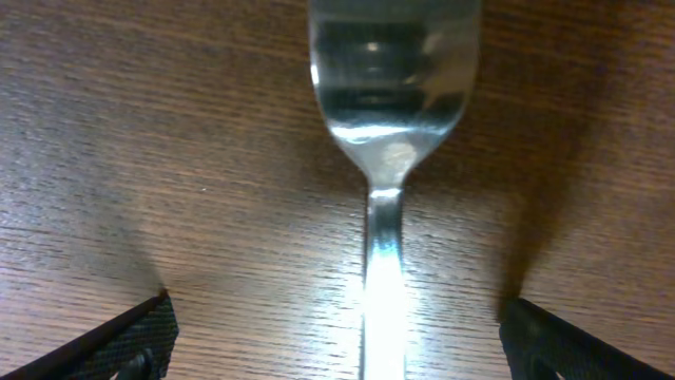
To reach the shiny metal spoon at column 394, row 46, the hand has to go right.
